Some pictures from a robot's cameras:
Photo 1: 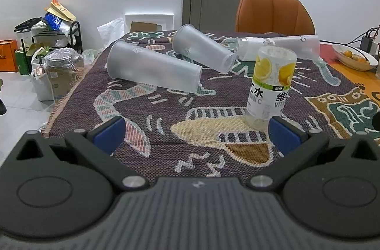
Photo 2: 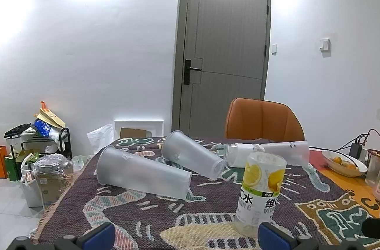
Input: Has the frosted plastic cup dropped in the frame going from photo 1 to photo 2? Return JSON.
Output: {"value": "yes"}
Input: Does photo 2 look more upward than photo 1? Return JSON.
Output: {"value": "yes"}
